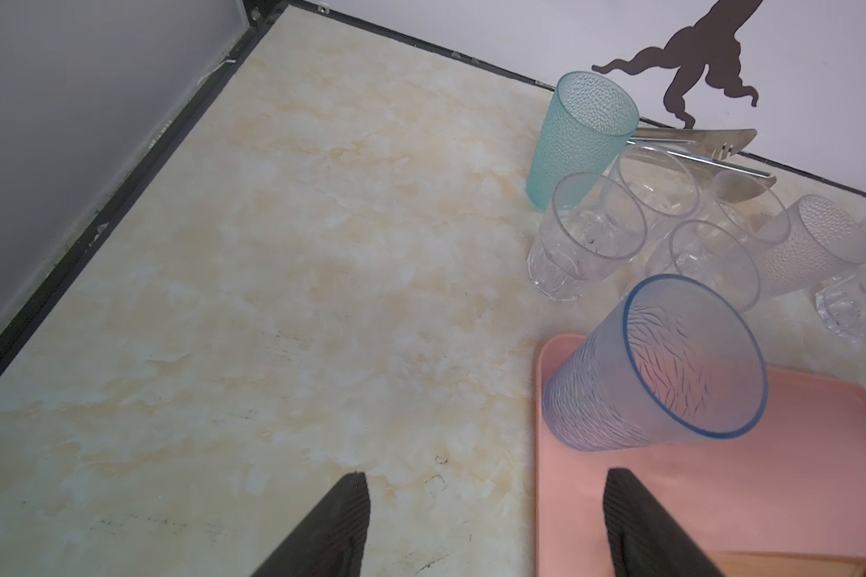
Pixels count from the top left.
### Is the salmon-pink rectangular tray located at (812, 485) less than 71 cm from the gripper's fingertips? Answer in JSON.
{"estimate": true}

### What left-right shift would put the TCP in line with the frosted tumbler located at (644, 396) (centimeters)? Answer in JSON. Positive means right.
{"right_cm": 7.7}

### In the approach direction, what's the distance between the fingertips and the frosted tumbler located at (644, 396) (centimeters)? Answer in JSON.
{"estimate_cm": 6.8}

